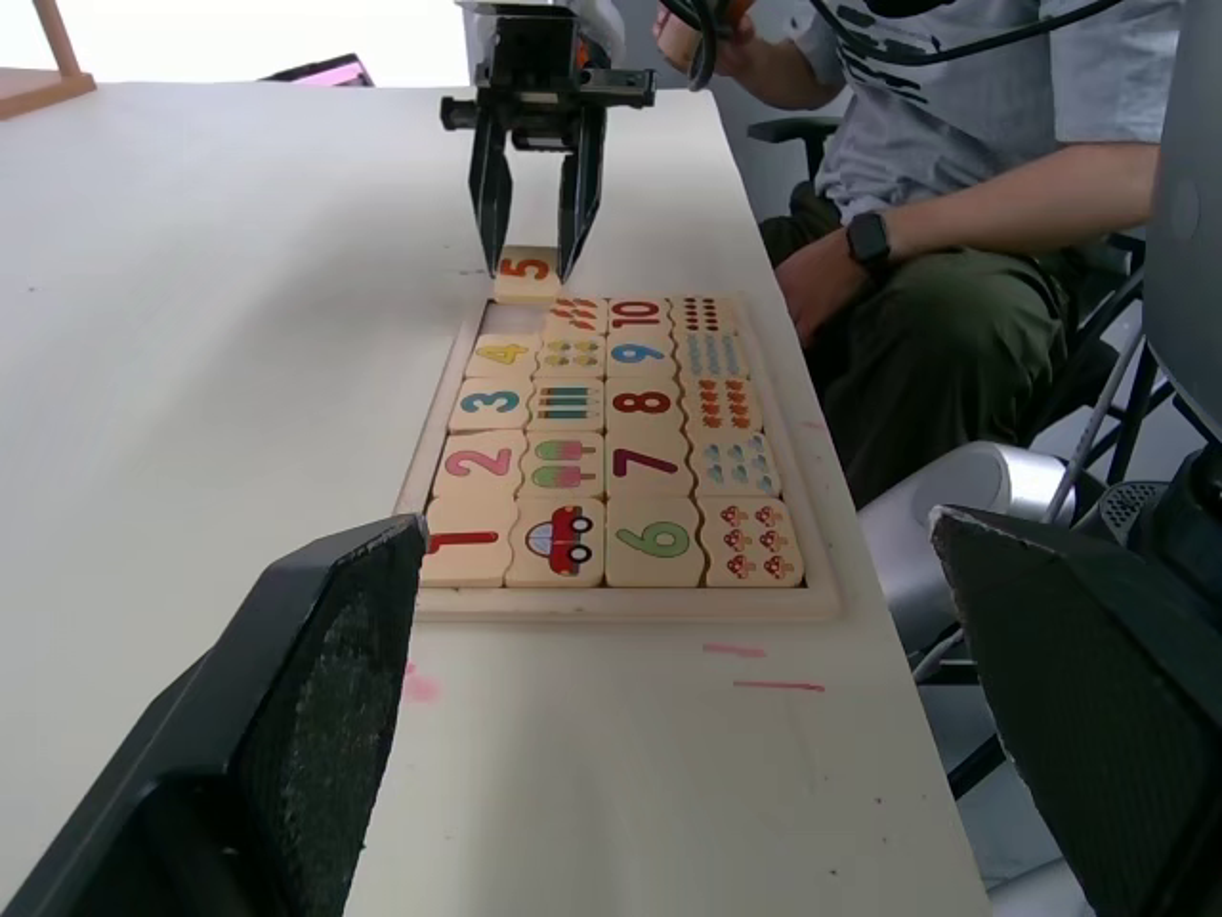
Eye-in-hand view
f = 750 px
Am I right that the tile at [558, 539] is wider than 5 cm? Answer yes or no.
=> no
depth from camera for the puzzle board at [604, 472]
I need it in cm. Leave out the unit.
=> 24.9
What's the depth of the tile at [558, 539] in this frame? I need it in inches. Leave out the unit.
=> 8.8
